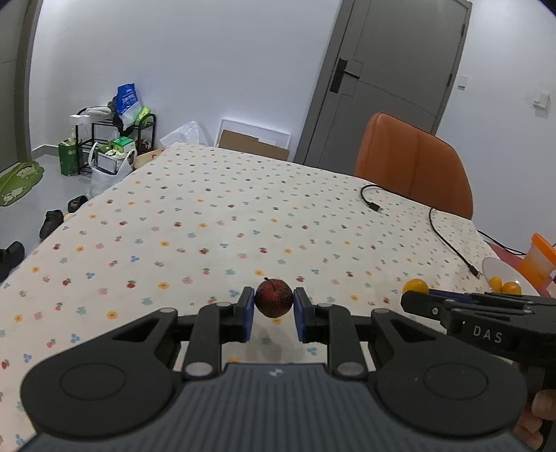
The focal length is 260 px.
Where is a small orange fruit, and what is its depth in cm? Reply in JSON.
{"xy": [417, 284], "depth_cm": 19.4}
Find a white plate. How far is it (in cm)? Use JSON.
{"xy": [493, 267], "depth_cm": 28.8}
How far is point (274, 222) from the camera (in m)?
0.292
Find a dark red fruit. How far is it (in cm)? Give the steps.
Position in the image: (273, 297)
Endpoints: (262, 313), (285, 282)
Apparent span = sqrt((285 - 262)^2 + (313 - 282)^2) = 39 px
Real span ≈ 2.2 cm
Distance from the camera = focal length * real span / apparent span = 260 * 2.2 / 39 = 14.7 cm
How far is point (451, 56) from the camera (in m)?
1.129
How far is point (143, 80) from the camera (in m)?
1.371
